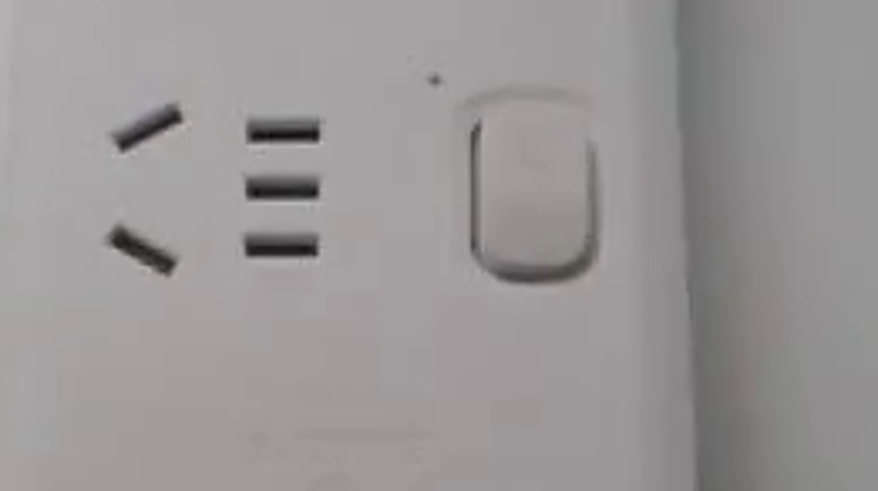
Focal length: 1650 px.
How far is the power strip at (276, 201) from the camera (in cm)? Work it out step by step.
Real span ~ 6.3 cm
Edge pixels: (15, 201), (681, 201)
Span in pixels = 681 - 15 = 666 px
Depth = focal length * real span / span in pixels = 1650 * 6.3 / 666 = 15.6 cm
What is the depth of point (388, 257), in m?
0.15
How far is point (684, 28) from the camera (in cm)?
19.9
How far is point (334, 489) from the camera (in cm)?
14.9
